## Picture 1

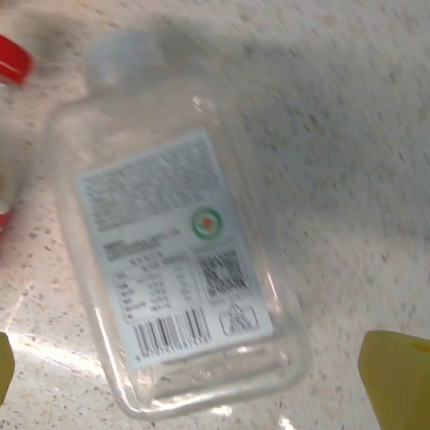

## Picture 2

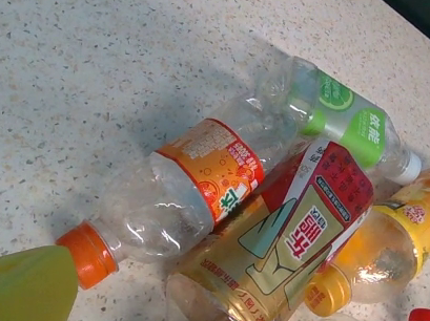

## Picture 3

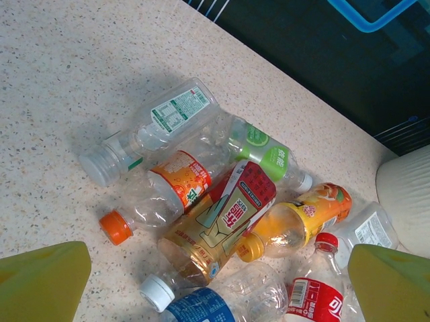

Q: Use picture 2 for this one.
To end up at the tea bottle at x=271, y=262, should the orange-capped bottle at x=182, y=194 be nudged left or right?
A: right
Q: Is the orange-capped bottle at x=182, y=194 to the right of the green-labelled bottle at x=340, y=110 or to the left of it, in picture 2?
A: left
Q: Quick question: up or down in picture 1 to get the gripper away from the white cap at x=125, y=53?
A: down
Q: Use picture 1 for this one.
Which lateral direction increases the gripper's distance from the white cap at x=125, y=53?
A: right
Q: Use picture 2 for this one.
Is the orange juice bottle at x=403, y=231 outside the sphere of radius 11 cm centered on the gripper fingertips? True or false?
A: true
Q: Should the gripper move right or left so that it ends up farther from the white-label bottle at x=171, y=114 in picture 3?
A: right
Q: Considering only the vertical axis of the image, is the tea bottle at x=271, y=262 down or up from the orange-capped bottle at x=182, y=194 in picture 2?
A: down
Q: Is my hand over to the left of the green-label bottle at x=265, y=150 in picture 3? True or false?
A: true
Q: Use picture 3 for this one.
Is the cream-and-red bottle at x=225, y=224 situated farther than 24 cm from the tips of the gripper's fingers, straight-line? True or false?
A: false
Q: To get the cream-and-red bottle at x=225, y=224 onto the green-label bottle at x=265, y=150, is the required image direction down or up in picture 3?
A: up
